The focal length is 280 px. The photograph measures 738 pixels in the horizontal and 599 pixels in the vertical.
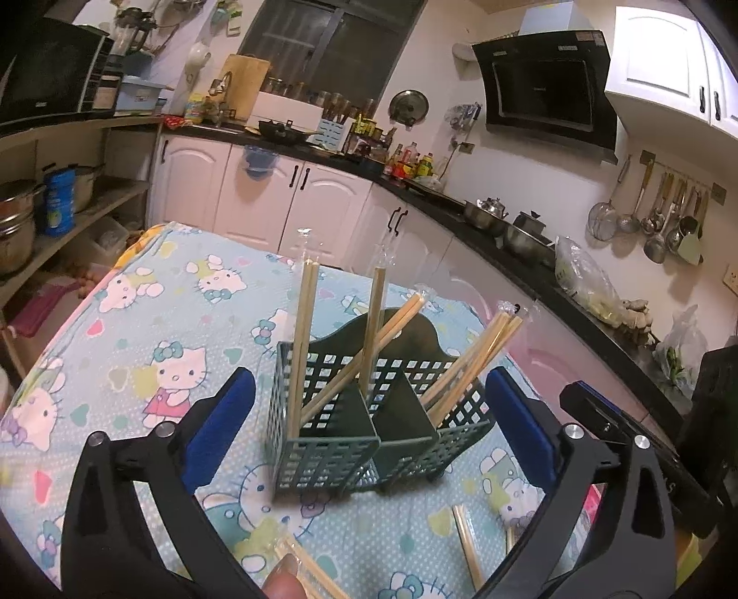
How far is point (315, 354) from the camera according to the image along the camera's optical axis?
0.209 metres

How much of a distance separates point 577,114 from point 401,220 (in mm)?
998

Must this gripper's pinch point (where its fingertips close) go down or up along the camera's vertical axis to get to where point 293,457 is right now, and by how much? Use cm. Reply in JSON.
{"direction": "down", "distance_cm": 6.8}

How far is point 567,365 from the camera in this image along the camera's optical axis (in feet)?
1.606

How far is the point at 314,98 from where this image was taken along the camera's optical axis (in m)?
1.669

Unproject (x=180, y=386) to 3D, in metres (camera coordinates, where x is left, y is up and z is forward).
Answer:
(0.195, -0.096, 0.237)

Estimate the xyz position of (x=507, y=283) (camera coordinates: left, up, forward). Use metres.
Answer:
(-0.366, 0.027, 0.685)

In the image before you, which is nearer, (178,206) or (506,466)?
(506,466)

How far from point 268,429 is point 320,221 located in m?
1.494

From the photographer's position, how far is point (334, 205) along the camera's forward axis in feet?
5.127

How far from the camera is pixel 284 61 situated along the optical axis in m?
1.500

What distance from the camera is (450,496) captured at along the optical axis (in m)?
0.239

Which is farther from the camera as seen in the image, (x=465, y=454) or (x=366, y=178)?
(x=366, y=178)

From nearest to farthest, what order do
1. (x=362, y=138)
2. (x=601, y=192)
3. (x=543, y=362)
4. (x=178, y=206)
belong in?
(x=543, y=362), (x=601, y=192), (x=178, y=206), (x=362, y=138)

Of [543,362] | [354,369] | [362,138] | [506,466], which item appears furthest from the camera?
[362,138]

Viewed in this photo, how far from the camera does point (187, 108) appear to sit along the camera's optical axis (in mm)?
1298

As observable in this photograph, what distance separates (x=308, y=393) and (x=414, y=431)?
3.64 inches

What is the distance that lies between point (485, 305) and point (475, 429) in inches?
23.19

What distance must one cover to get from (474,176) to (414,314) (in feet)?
5.568

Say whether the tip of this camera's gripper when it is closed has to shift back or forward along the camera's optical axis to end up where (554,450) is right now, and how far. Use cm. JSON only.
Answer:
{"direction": "back", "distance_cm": 7.5}

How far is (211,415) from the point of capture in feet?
0.243

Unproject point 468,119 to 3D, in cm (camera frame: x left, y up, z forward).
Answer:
(-70.8, 123.5, 164.9)

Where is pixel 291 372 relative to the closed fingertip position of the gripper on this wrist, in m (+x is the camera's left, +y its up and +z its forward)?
(0.054, -0.021, 0.062)

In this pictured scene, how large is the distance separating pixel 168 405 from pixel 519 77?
175.2cm

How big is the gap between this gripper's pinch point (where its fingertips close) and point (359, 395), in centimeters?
8.3

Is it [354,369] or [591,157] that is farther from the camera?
[591,157]

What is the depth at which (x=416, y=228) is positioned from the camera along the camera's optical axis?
3.669 ft
